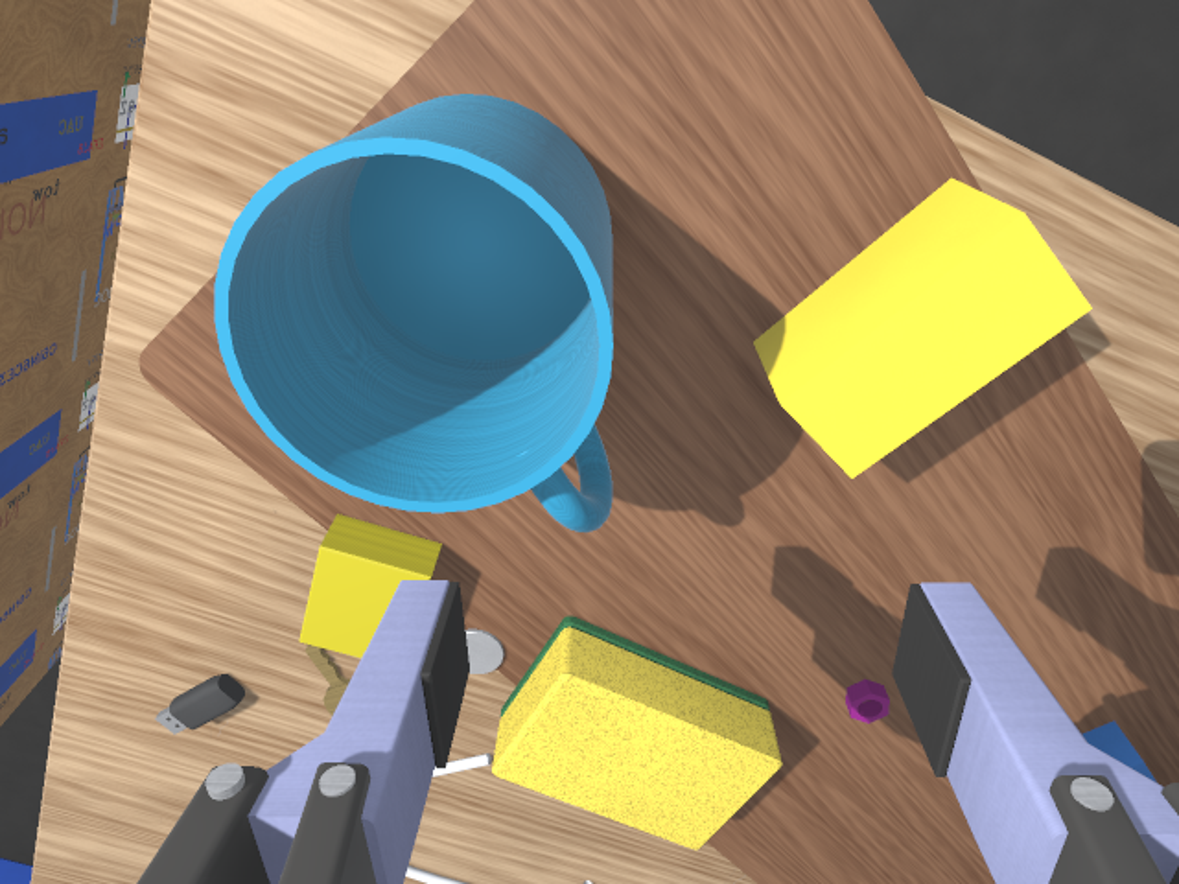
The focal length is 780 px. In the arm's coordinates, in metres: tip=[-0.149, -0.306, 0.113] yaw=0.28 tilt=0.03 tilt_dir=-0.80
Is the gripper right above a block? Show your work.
Block: at (918, 325)
Where the gripper would land: (648, 351)
Error right in the picture ~ 0.071 m
Error up in the picture ~ 0.025 m
Picture right, in the arm's axes = (cos(yaw), sin(yaw)) = (cos(0.28), sin(0.28)) = (0.961, 0.276)
Picture up, in the arm's axes = (-sin(yaw), cos(yaw)) = (-0.276, 0.961)
Move = error right * picture right + error up * picture up = 0.071 * (0.961, 0.276) + 0.025 * (-0.276, 0.961) = (0.061, 0.044) m
New position = tip + move = (-0.149, -0.306) + (0.061, 0.044) = (-0.088, -0.262) m
Distance to move = sqrt(0.061**2 + 0.044**2) = 0.075 m
Lined up (within 0.02 m)? 0.075 >= 0.02, so no
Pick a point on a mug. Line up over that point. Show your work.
Mug: at (430, 312)
Where the gripper would land: (648, 351)
Error right in the picture ~ -0.072 m
Error up in the picture ~ 0.017 m
Picture right, in the arm's axes = (cos(yaw), sin(yaw)) = (cos(0.28), sin(0.28)) = (0.961, 0.276)
Picture up, in the arm's axes = (-sin(yaw), cos(yaw)) = (-0.276, 0.961)
Move = error right * picture right + error up * picture up = -0.072 * (0.961, 0.276) + 0.017 * (-0.276, 0.961) = (-0.074, -0.004) m
New position = tip + move = (-0.149, -0.306) + (-0.074, -0.004) = (-0.223, -0.310) m
Distance to move = sqrt((-0.074)**2 + (-0.004)**2) = 0.074 m
Lined up to begin with (within 0.02 m)? 0.074 >= 0.02, so no
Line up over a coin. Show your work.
Coin: at (483, 651)
Where the gripper would land: (648, 351)
Error right in the picture ~ -0.069 m
Error up in the picture ~ -0.136 m
Picture right, in the arm's axes = (cos(yaw), sin(yaw)) = (cos(0.28), sin(0.28)) = (0.961, 0.276)
Picture up, in the arm's axes = (-sin(yaw), cos(yaw)) = (-0.276, 0.961)
Move = error right * picture right + error up * picture up = -0.069 * (0.961, 0.276) + (-0.136) * (-0.276, 0.961) = (-0.029, -0.150) m
New position = tip + move = (-0.149, -0.306) + (-0.029, -0.150) = (-0.178, -0.456) m
Distance to move = sqrt((-0.029)**2 + (-0.150)**2) = 0.153 m
Lined up to begin with (within 0.02 m)? 0.153 >= 0.02, so no
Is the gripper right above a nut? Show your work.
Nut: at (863, 706)
Where the gripper would land: (648, 351)
Error right in the picture ~ 0.096 m
Error up in the picture ~ -0.169 m
Picture right, in the arm's axes = (cos(yaw), sin(yaw)) = (cos(0.28), sin(0.28)) = (0.961, 0.276)
Picture up, in the arm's axes = (-sin(yaw), cos(yaw)) = (-0.276, 0.961)
Move = error right * picture right + error up * picture up = 0.096 * (0.961, 0.276) + (-0.169) * (-0.276, 0.961) = (0.139, -0.136) m
New position = tip + move = (-0.149, -0.306) + (0.139, -0.136) = (-0.010, -0.442) m
Distance to move = sqrt(0.139**2 + (-0.136)**2) = 0.194 m
Lined up (within 0.02 m)? 0.194 >= 0.02, so no
